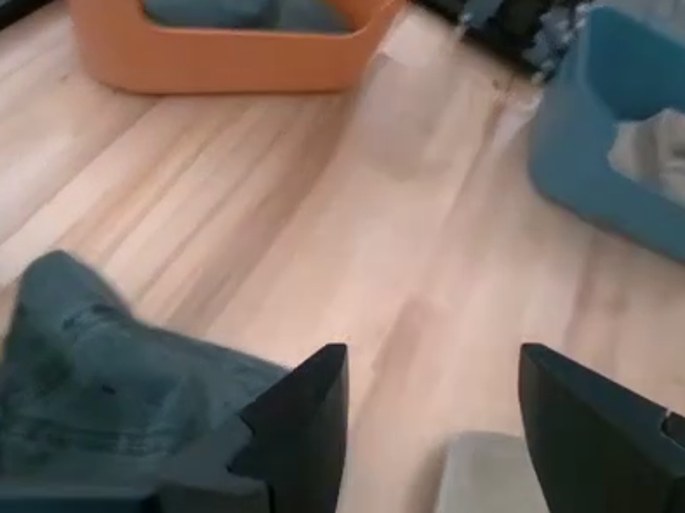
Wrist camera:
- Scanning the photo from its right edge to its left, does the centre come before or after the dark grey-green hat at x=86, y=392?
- before
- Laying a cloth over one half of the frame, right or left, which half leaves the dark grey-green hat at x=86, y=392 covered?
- left
